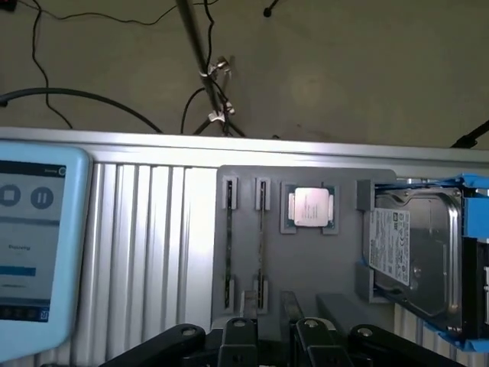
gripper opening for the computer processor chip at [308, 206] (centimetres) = 4.4
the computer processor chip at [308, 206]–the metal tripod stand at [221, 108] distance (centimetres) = 55.5
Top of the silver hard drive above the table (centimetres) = 15.5
